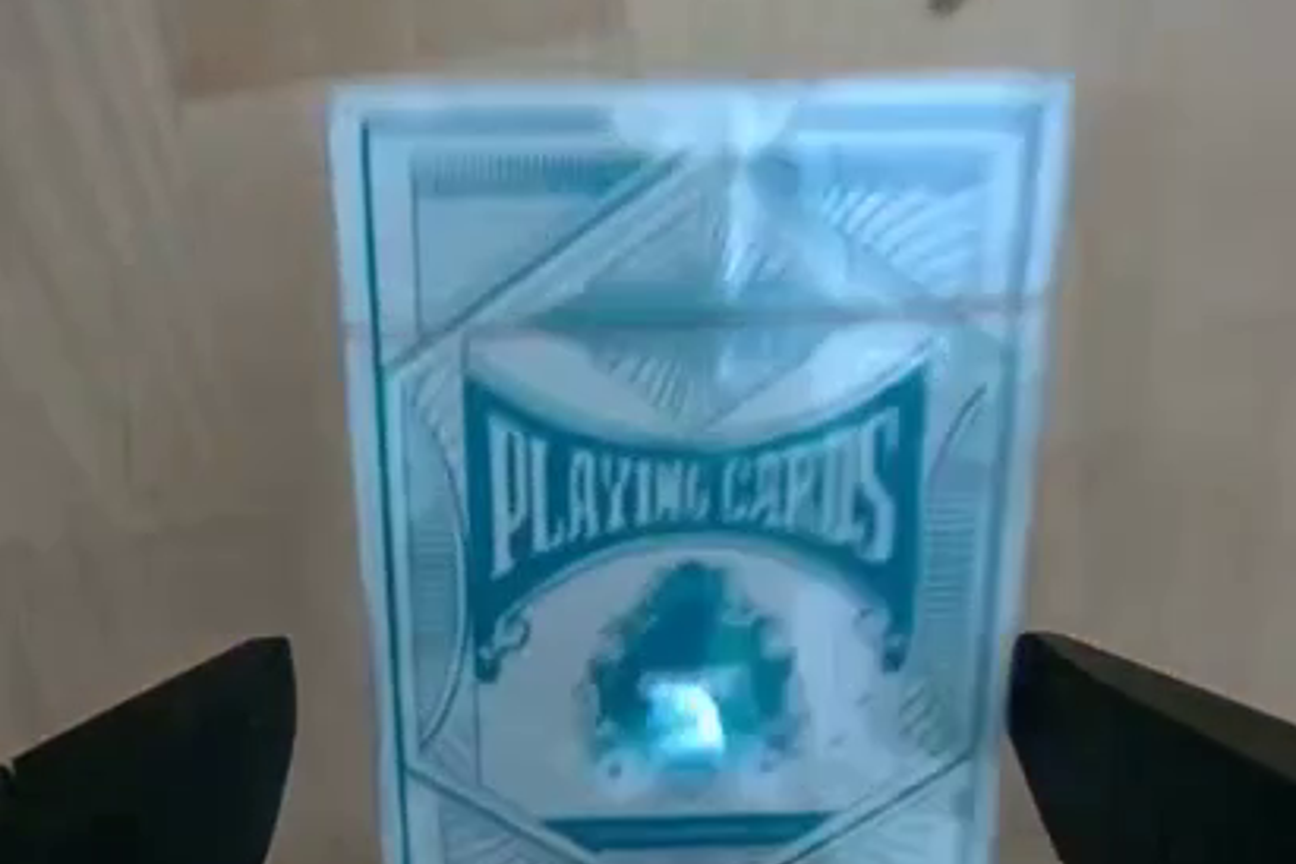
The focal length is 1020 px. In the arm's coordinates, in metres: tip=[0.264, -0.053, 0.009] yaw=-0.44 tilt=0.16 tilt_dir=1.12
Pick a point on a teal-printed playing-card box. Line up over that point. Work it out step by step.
Teal-printed playing-card box: pixel (695, 518)
Going straight down, the gripper lands at: (649, 673)
Gap right in the picture ~ 0.004 m
Gap up in the picture ~ 0.017 m
Picture right, in the arm's axes = (cos(yaw), sin(yaw)) = (cos(-0.44), sin(-0.44)) = (0.905, -0.426)
Picture up, in the arm's axes = (-sin(yaw), cos(yaw)) = (0.426, 0.905)
Move = gap right * picture right + gap up * picture up = 0.004 * (0.905, -0.426) + 0.017 * (0.426, 0.905) = (0.011, 0.014) m
Goal = tip + move = (0.264, -0.053) + (0.011, 0.014) = (0.275, -0.039) m
Length of the move = sqrt(0.011**2 + 0.014**2) = 0.018 m
Lined up already (within 0.02 m)? 0.018 < 0.02, so yes
